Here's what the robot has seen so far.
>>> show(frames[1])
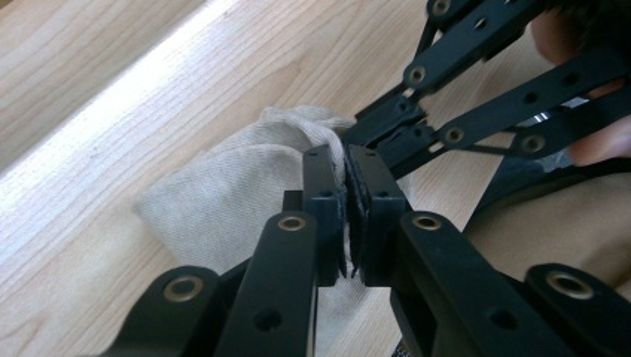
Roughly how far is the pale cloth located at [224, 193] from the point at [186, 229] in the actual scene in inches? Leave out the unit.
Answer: 0.7
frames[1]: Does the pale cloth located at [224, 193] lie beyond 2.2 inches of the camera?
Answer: Yes.
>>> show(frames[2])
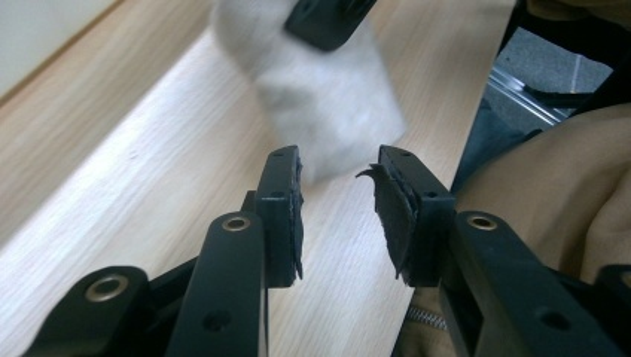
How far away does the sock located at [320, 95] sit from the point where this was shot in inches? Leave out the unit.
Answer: 4.6
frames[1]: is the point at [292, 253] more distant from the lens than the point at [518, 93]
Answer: No.
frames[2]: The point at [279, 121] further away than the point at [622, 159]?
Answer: No.
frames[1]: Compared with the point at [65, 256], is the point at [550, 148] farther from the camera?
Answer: No.
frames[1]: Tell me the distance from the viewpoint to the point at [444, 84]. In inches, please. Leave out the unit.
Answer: 4.2
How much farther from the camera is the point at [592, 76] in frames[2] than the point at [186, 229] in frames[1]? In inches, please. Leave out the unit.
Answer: 49.2
